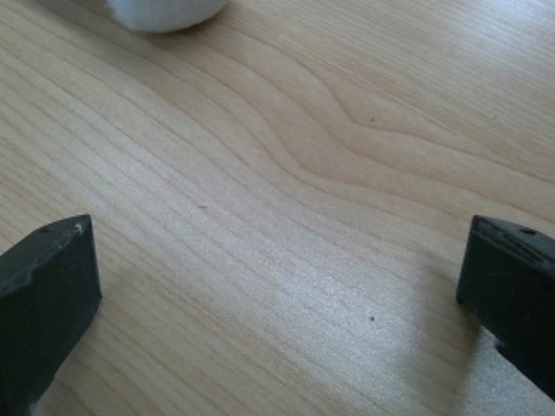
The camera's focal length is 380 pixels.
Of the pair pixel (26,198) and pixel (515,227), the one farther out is pixel (26,198).
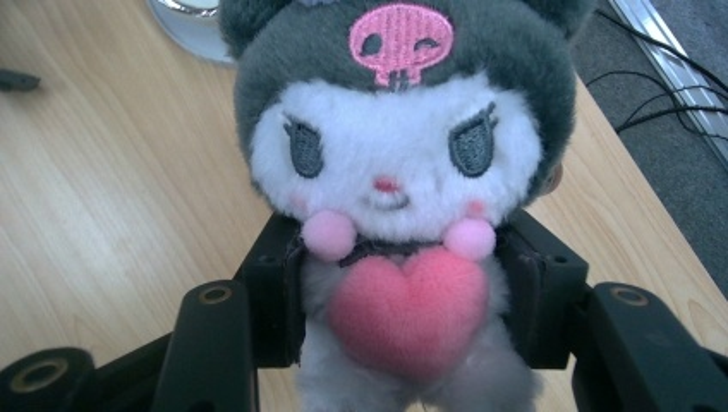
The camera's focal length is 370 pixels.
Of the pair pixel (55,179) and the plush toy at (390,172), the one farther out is pixel (55,179).
